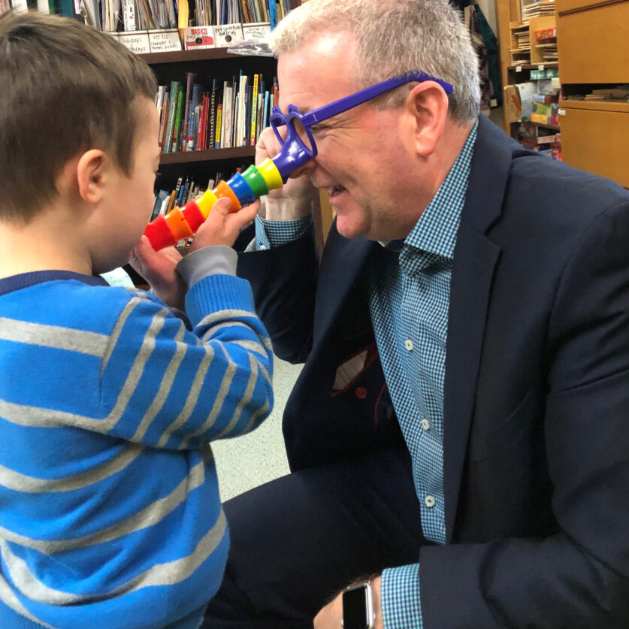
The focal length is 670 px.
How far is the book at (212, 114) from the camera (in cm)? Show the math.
Edge pixels: (214, 79), (211, 149)
True span: about 30.4 cm
Span in the image = sqrt((214 - 211)^2 + (149 - 79)^2) = 70 px
Distance = focal length * true span / span in the image = 670 * 30.4 / 70 = 291.0 cm
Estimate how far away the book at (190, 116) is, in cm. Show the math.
Edge pixels: (192, 73), (188, 151)
True span: about 34.0 cm
Span in the image = sqrt((192 - 188)^2 + (151 - 73)^2) = 78 px
Distance = focal length * true span / span in the image = 670 * 34.0 / 78 = 292.1 cm
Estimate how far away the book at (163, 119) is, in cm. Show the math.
Edge pixels: (165, 85), (162, 152)
True span: about 29.1 cm
Span in the image = sqrt((165 - 162)^2 + (152 - 85)^2) = 67 px
Distance = focal length * true span / span in the image = 670 * 29.1 / 67 = 291.0 cm
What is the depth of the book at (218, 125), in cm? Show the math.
Edge pixels: (220, 102), (217, 148)
True span: about 20.2 cm
Span in the image = sqrt((220 - 217)^2 + (148 - 102)^2) = 46 px
Distance = focal length * true span / span in the image = 670 * 20.2 / 46 = 294.2 cm
